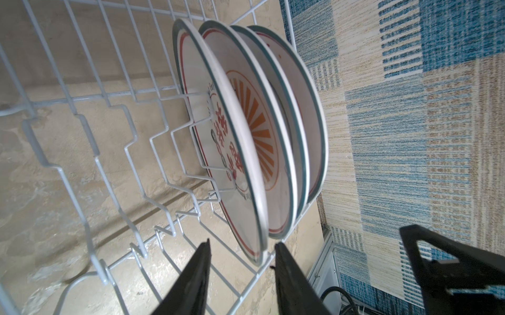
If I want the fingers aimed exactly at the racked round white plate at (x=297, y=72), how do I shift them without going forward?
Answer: right by 3.9 cm; up by 7.9 cm
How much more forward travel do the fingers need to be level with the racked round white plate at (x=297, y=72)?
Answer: 8.0 cm
